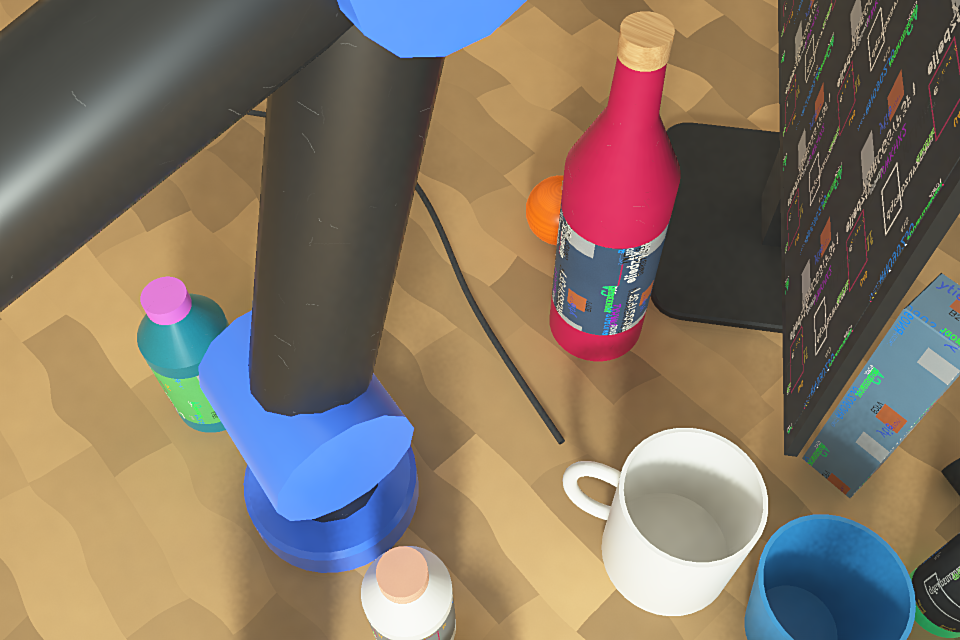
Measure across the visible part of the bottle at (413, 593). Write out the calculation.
Real span ~ 5.5 cm
Endpoints: (361, 593), (452, 593)
Apparent span = 452 - 361 = 91 px
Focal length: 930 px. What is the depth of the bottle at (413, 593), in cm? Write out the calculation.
Depth = focal length * real span / apparent span = 930 * 5.5 / 91 = 56.2 cm
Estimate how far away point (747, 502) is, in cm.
60.6
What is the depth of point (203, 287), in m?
0.792
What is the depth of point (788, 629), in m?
0.631
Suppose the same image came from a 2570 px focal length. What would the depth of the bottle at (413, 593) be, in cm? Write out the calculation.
Depth = focal length * real span / apparent span = 2570 * 5.5 / 91 = 155.3 cm
